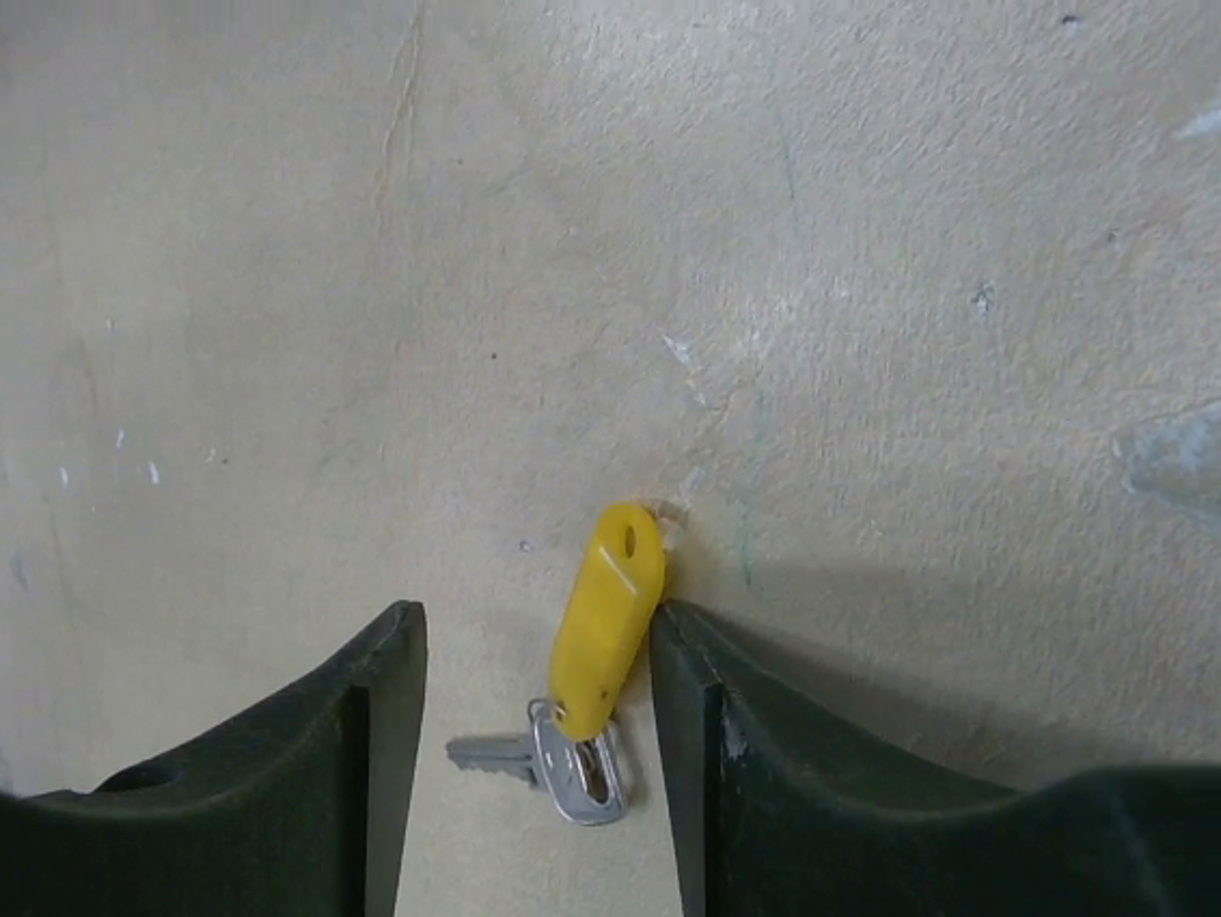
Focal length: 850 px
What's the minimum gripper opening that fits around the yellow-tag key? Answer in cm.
1.6
